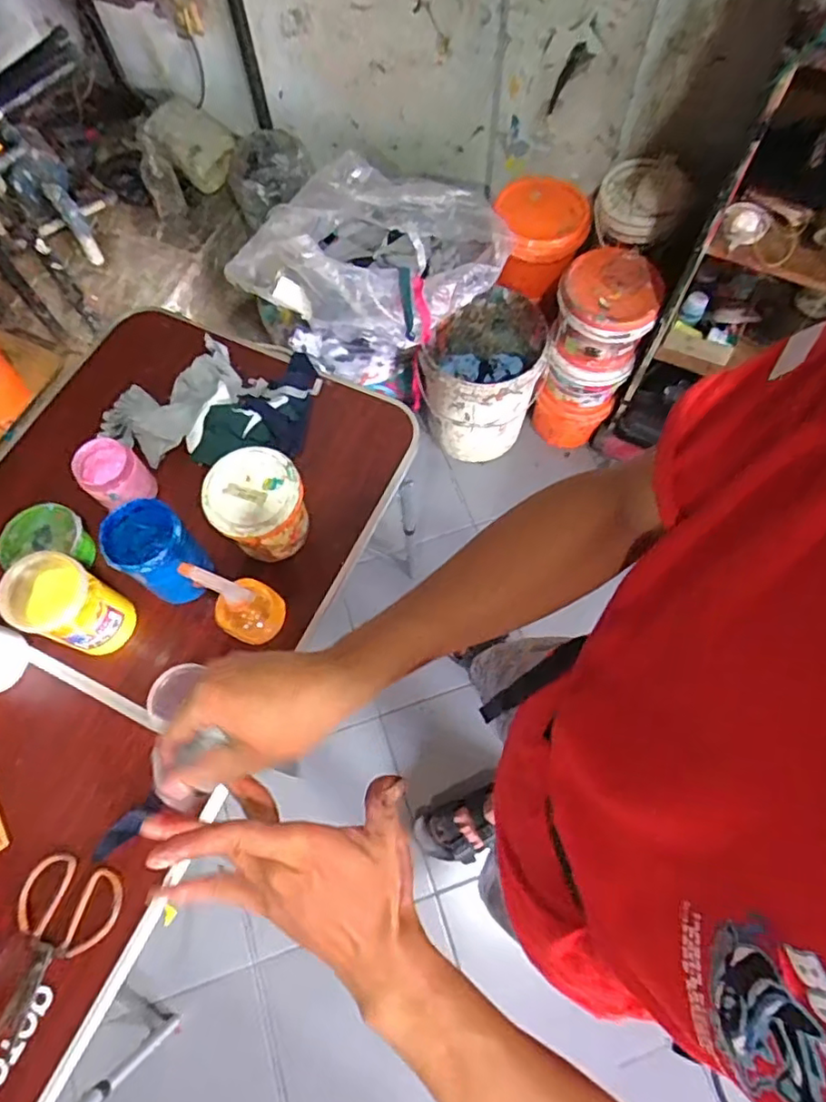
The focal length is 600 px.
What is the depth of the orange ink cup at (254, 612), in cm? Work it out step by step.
Opposite edges: (213, 612), (286, 612)
Real size ≈ 9.9 cm
Size in the image = 286 - 213 = 73 px
Distance = focal length · real size / size in the image = 600 · 9.9 / 73 = 81.4 cm
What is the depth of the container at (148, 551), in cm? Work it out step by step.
Opposite edges: (101, 524), (204, 593)
Real size ≈ 16.5 cm
Size in the image = √((204 - 101)² + (593 - 524)²) = 124 px
Distance = focal length · real size / size in the image = 600 · 16.5 / 124 = 79.8 cm
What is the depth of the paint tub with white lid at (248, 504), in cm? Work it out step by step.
Opposite edges: (256, 446), (256, 560)
Real size ≈ 15.9 cm
Size in the image = 560 - 446 = 114 px
Distance = focal length · real size / size in the image = 600 · 15.9 / 114 = 83.7 cm
